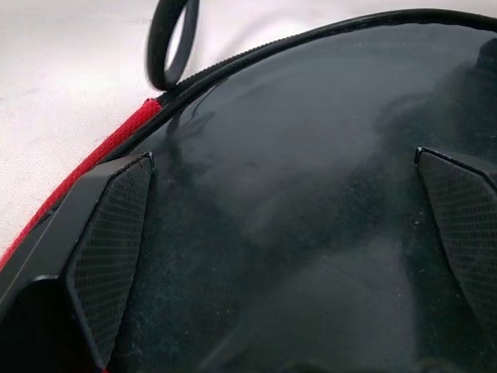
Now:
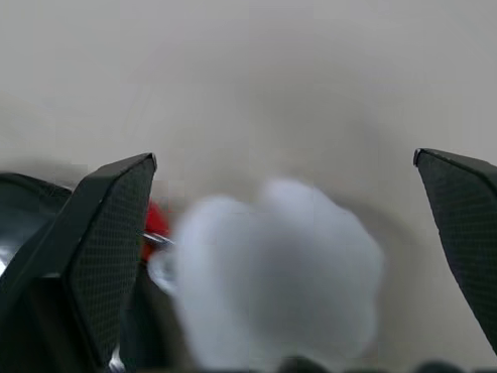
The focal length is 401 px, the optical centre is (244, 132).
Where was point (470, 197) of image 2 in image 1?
on the gripper
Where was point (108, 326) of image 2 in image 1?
on the gripper
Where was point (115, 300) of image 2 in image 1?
on the gripper
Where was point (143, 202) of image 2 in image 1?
on the gripper
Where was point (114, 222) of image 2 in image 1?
on the gripper
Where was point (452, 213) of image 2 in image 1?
on the gripper
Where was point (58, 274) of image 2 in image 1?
on the gripper
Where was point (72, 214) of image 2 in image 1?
on the gripper
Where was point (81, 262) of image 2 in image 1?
on the gripper
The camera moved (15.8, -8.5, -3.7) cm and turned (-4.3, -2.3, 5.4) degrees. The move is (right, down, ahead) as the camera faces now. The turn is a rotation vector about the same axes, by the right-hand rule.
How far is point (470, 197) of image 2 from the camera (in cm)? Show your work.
In image 1: it moves with the camera, so can't triangulate
Depth by eye ~ 8.0 cm
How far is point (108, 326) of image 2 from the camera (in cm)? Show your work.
In image 1: it moves with the camera, so can't triangulate
Depth by eye ~ 7.0 cm
